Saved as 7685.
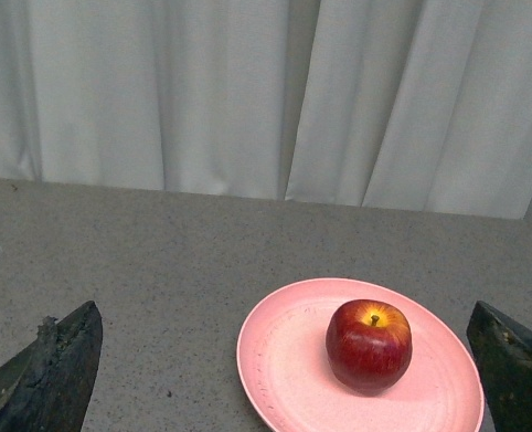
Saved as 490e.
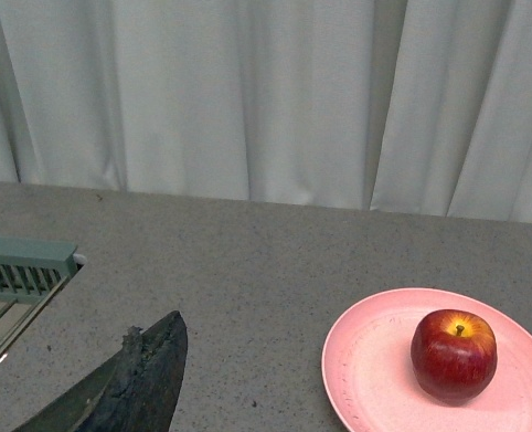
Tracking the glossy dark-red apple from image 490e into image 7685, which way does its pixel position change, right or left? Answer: left
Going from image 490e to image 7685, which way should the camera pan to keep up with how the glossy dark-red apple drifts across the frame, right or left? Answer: left
